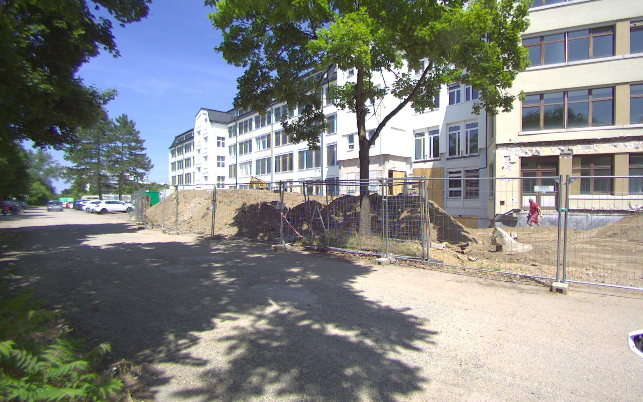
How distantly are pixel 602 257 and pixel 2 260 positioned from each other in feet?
50.0

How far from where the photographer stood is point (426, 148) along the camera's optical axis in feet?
110

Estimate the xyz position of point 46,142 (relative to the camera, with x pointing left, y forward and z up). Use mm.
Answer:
(12526, 14871, 2659)

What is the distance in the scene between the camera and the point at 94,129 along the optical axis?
55750mm

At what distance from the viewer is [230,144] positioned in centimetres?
6761

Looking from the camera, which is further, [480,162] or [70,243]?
[480,162]

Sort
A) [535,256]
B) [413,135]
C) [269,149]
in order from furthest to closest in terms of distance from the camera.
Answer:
[269,149], [413,135], [535,256]

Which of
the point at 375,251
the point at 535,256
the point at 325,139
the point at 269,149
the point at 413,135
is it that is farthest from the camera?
the point at 269,149

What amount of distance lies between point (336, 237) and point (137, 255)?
541cm

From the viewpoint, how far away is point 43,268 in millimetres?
6580

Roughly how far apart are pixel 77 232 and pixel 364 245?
11.5 meters

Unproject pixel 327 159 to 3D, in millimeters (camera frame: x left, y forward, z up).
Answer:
(-434, 44780, 5667)

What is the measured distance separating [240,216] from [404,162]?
25328mm

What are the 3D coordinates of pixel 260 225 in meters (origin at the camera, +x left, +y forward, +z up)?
(2.46, 12.81, -0.82)

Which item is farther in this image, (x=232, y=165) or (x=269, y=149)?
(x=232, y=165)

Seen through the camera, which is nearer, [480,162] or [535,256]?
[535,256]

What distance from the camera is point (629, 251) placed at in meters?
10.1

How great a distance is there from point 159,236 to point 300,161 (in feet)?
126

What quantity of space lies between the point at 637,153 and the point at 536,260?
2034 centimetres

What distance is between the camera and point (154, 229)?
47.9 feet

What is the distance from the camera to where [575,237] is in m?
13.7

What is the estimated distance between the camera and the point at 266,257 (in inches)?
323

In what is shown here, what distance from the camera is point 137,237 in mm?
11630
